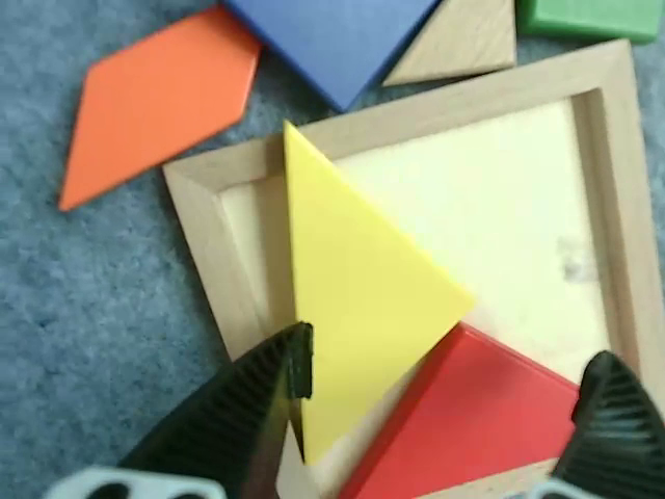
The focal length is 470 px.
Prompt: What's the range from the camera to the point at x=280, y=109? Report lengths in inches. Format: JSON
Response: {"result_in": 4.8}

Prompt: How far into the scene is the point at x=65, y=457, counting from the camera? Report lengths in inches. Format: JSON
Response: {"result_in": 5.3}

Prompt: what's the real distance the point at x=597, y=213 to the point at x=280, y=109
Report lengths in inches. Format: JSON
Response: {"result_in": 3.6}

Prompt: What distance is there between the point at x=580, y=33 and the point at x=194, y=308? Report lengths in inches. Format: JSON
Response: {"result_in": 4.9}

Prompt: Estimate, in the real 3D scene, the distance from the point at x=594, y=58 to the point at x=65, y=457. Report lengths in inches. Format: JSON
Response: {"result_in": 7.1}

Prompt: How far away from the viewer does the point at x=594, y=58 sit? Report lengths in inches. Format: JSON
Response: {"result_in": 4.6}

